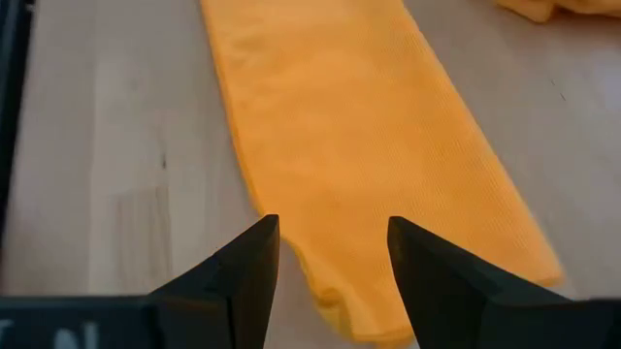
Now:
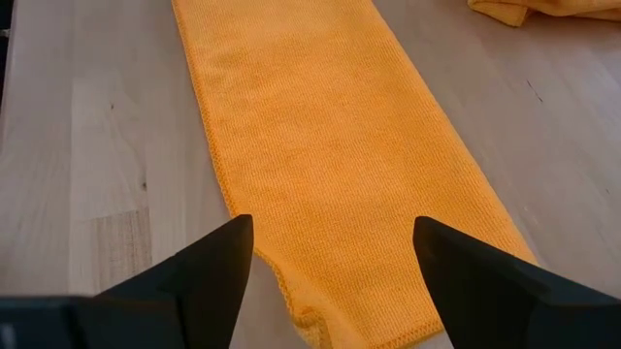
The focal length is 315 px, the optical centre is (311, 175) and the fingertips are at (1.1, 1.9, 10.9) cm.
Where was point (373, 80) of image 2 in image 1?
[394, 71]
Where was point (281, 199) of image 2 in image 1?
[301, 183]
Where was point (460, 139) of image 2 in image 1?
[480, 131]
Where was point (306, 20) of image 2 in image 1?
[329, 9]
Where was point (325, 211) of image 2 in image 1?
[344, 198]
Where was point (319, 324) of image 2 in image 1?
[339, 304]
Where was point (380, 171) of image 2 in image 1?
[400, 160]
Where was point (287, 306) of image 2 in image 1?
[310, 285]
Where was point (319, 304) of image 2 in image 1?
[338, 285]
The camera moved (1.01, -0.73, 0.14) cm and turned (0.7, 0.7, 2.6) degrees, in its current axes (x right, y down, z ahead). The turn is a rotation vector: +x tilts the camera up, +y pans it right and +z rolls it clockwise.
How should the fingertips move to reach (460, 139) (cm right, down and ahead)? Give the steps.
In image 1: (480, 131)
Lens distortion: small
With the camera's turn undone = (480, 131) rotated by (-0.7, -0.7, -2.6) degrees = (473, 128)
Parallax in x = 473 − 460 = 13 px
Pixels from centre = 473 − 311 = 162 px
Depth = (focal length × move right − pixels from centre × move ahead) ÷ parallax = (315 × 1.01 − 162 × 0.14) ÷ 13 = (318.15 − 22.68) ÷ 13 = 295.47 ÷ 13 = 22.7 cm
Right of the camera = (x − centre x) × depth ÷ focal length = (460 − 311) × 22.7 ÷ 315 = 10.7 cm
Down from the camera = (y − centre y) × depth ÷ focal length = (139 − 175) × 22.7 ÷ 315 = -2.6 cm
Offset = (right, down, depth) − fingertips = (10.7, -2.6, 22.7) − (1.1, 1.9, 10.9) = (9.6, -4.5, 11.8) cm
Would closing now pinch that exact spot? no
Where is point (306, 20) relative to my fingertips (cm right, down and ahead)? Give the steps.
In image 1: (329, 9)
Lens distortion: small
With the camera's turn undone = (329, 9) rotated by (-0.7, -0.7, -2.6) degrees = (318, 13)
Parallax in x = 318 − 306 = 12 px
Pixels from centre = 318 − 311 = 7 px
Depth = (focal length × move right − pixels from centre × move ahead) ÷ parallax = (315 × 1.01 − 7 × 0.14) ÷ 12 = (318.15 − 0.98) ÷ 12 = 317.17 ÷ 12 = 26.4 cm
Right of the camera = (x − centre x) × depth ÷ focal length = (306 − 311) × 26.4 ÷ 315 = -0.4 cm
Down from the camera = (y − centre y) × depth ÷ focal length = (20 − 175) × 26.4 ÷ 315 = -13.0 cm
Offset = (right, down, depth) − fingertips = (-0.4, -13.0, 26.4) − (1.1, 1.9, 10.9) = (-1.5, -14.9, 15.5) cm
Would closing now pinch that exact spot? no
